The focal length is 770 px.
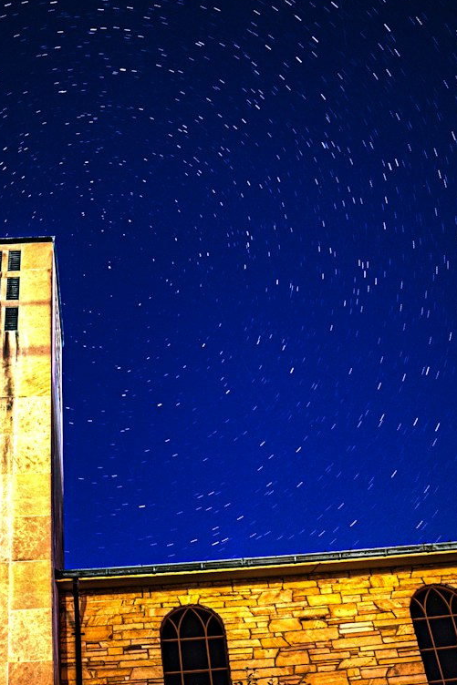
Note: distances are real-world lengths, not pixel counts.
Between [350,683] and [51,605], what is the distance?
19.1 ft

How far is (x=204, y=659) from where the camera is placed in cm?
1450

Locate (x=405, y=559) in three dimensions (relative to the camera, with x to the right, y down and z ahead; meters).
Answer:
(3.63, 4.50, 15.79)

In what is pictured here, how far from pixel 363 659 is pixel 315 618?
1150 millimetres

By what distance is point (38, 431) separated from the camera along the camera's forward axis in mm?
16424

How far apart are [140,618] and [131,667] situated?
898mm

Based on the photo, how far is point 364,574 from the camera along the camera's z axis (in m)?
15.6

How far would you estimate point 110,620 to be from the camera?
1468 cm

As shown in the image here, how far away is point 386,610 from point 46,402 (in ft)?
27.3

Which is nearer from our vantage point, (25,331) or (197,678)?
(197,678)

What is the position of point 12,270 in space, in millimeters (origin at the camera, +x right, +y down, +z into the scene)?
(-5216, -1695, 18538)

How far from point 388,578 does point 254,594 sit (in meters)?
2.81

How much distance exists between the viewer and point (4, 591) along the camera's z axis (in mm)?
14373

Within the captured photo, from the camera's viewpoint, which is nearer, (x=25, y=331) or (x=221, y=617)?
(x=221, y=617)

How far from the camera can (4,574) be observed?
47.8ft

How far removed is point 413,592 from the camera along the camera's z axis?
15612 mm

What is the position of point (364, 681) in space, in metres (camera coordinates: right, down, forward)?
(2.56, 6.44, 14.40)

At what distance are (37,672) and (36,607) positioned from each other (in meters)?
1.18

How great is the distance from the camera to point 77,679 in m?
13.9

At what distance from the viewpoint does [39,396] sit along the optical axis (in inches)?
663
